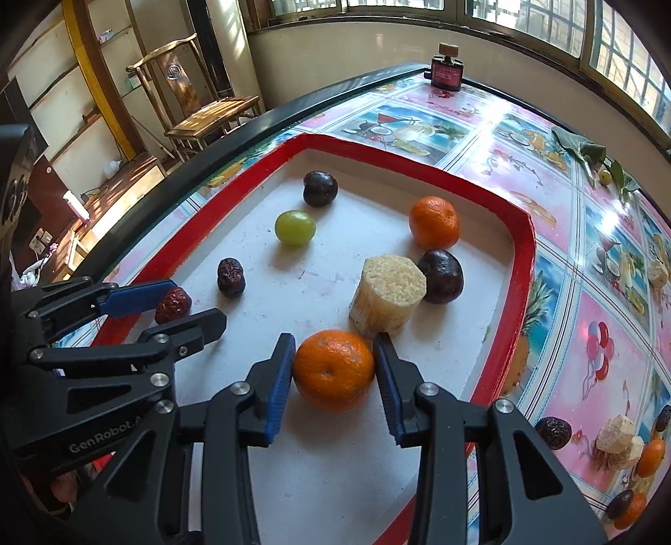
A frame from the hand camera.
the wooden chair at x=196, y=105 vs the red bottle at x=446, y=71 depth delta	78.7 centimetres.
the spot at pixel x=253, y=468 camera depth	10.1 centimetres.
more distant: the spot at pixel x=266, y=338 or the spot at pixel x=183, y=345	The spot at pixel x=266, y=338.
the wooden chair at x=196, y=105 distance from the sugarcane chunk at x=388, y=293	159.8 centimetres.
camera depth of the sugarcane chunk at x=388, y=293	10.6 centimetres.
farther item, the spot at pixel x=439, y=342 vs the spot at pixel x=493, y=386	The spot at pixel x=439, y=342.
